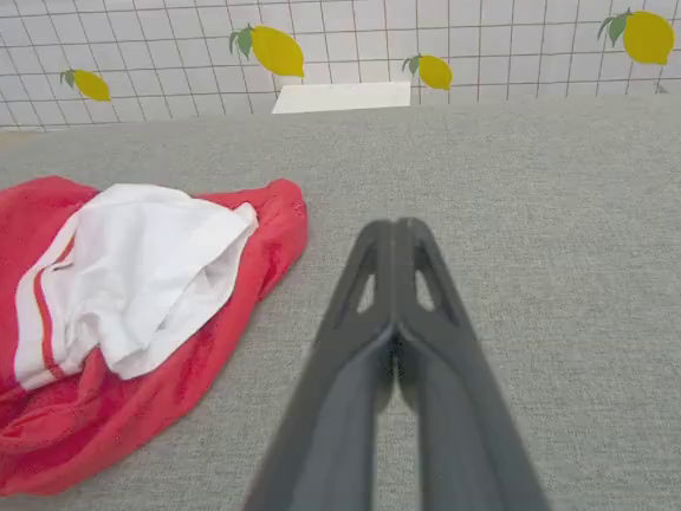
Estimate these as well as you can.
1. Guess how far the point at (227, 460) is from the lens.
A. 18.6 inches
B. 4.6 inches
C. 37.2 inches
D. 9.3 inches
D
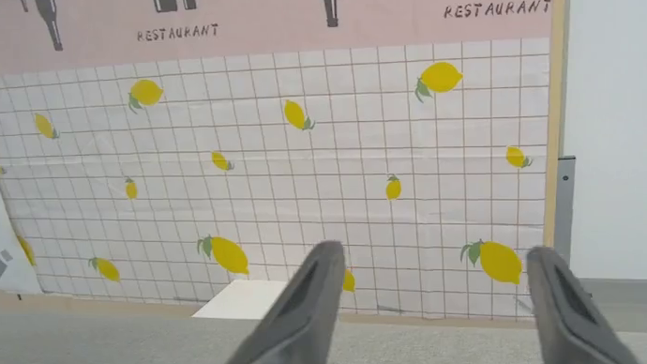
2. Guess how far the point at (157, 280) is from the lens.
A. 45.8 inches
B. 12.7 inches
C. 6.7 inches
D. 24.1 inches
A
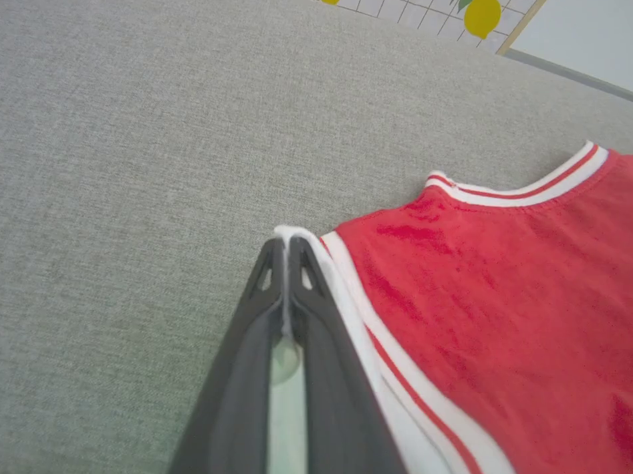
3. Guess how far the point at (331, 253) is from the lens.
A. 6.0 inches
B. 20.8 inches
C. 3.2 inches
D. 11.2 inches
A
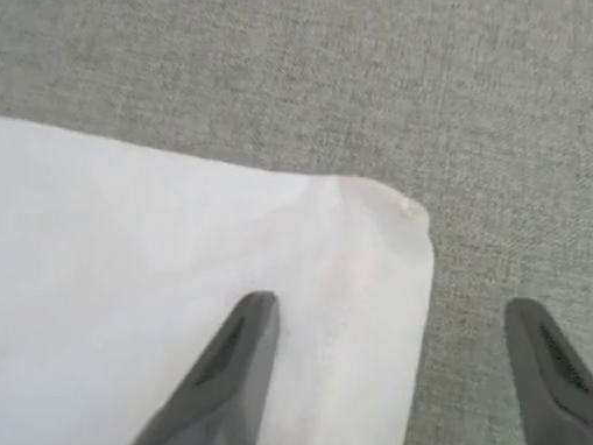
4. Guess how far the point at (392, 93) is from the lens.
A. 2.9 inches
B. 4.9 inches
B
